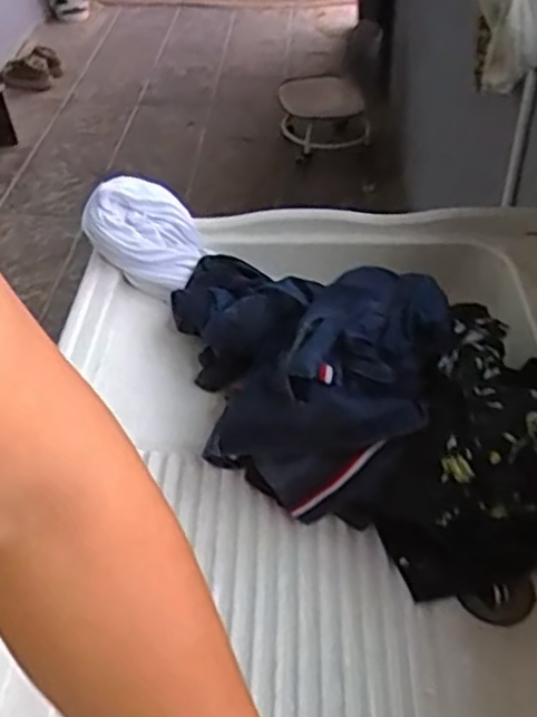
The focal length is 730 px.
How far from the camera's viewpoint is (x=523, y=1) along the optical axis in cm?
71.5

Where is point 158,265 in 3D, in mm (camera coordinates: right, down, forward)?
(-121, -102, 811)

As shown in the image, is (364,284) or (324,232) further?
(324,232)

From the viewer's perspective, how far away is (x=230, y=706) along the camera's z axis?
308 millimetres

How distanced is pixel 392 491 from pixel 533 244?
1.304 ft

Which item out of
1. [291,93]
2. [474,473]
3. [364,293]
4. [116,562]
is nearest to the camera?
[116,562]

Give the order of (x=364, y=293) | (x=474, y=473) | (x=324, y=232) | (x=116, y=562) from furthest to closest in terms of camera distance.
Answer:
(x=324, y=232), (x=364, y=293), (x=474, y=473), (x=116, y=562)

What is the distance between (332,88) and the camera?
2.52 meters

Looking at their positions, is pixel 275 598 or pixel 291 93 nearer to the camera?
pixel 275 598

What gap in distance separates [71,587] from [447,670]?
372mm

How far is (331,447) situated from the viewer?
577mm

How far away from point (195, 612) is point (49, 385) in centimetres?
11.3

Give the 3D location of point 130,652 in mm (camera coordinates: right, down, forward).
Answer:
(-55, 118, 295)

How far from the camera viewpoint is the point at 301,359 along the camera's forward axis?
57.2 cm

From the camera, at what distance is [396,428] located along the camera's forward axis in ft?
1.91

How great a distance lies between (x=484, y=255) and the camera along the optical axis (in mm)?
831

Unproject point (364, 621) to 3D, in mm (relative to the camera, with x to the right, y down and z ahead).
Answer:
(77, 209, 581)

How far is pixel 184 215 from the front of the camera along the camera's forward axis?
846 mm

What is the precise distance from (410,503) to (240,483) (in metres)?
0.16

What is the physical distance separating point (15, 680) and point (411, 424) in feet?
1.13

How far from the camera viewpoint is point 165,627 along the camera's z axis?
29.8 centimetres

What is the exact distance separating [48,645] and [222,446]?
318mm

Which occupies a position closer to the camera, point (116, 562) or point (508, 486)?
point (116, 562)
